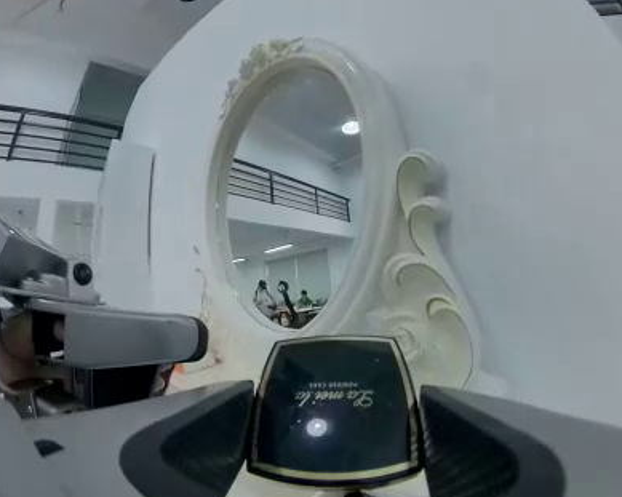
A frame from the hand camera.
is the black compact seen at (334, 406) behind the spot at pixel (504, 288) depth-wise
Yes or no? no
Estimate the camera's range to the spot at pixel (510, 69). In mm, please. 211 mm
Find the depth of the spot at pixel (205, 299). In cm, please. 59.1 cm
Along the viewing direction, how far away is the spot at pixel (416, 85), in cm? 29.8 cm
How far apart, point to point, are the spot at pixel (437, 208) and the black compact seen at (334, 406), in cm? 22.9 cm
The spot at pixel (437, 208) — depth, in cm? 24.2 cm
